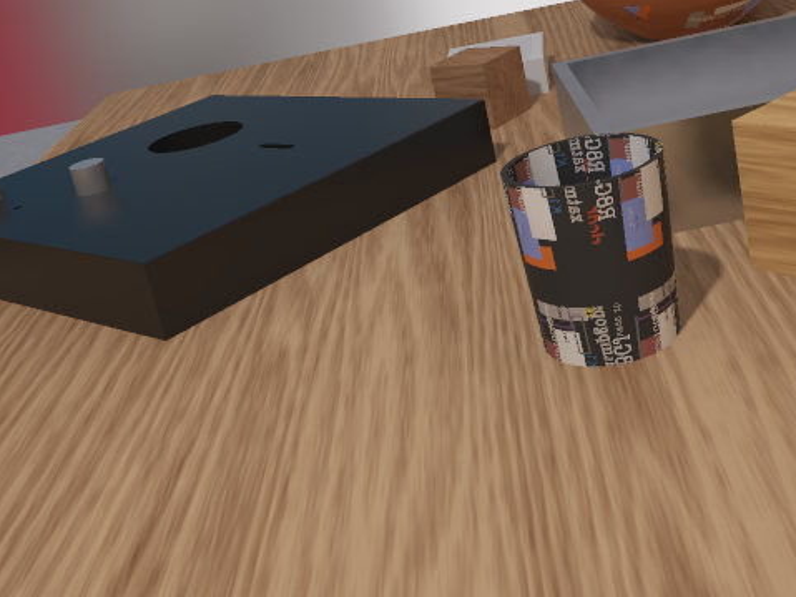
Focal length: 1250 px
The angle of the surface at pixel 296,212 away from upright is 0 degrees.
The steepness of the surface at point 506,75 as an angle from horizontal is 90 degrees.
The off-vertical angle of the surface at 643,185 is 3 degrees.
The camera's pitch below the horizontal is 22 degrees.
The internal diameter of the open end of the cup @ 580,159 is 4.6 centimetres.
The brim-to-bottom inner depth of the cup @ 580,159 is 5.6 centimetres.
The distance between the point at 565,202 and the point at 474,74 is 30.5 centimetres.
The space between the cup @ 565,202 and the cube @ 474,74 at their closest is 25.3 centimetres.
